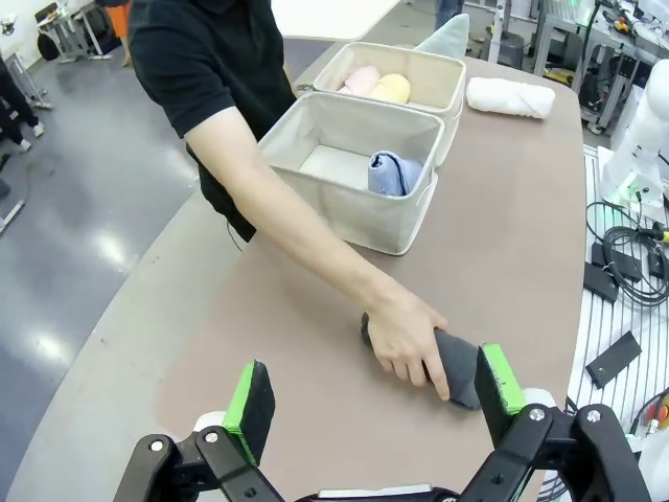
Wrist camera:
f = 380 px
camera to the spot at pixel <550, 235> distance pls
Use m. About 0.632 metres from the camera.
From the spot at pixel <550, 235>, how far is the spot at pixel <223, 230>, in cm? About 152.4 centimetres.
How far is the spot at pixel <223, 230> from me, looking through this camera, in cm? I'd estimate 182.0 centimetres.
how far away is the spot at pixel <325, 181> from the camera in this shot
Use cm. Its depth is about 55.6 centimetres.
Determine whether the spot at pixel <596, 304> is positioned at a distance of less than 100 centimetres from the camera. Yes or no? yes
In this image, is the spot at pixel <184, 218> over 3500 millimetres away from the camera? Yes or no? no
